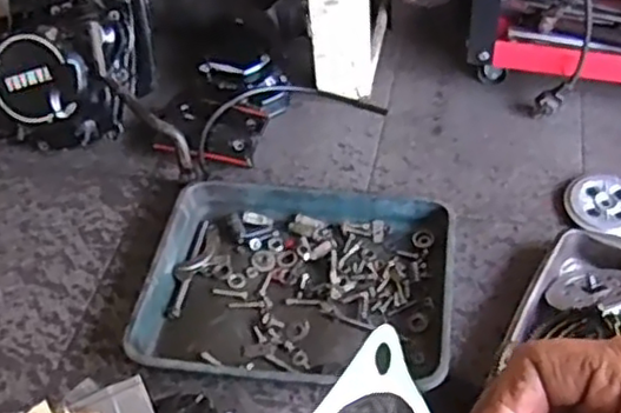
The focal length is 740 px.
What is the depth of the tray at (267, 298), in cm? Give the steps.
Opposite edges: (146, 273), (450, 298)
Actual span ≈ 36.9 cm
Apparent span = √((450 - 146)² + (298 - 273)²) = 305 px
Depth = focal length · actual span / apparent span = 740 · 36.9 / 305 = 89.5 cm
